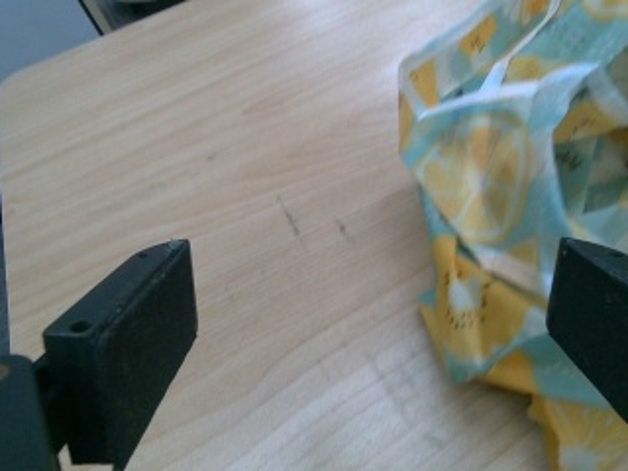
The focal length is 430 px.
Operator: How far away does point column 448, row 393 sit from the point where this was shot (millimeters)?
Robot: About 160 millimeters.
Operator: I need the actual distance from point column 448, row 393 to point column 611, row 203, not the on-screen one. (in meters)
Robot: About 0.120 meters.
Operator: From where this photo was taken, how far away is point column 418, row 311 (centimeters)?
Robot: About 18.0 centimeters.
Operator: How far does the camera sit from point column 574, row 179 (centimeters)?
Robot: About 19.2 centimeters.
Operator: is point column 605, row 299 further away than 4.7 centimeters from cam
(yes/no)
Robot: Yes.
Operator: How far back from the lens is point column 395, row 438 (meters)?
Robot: About 0.154 meters.
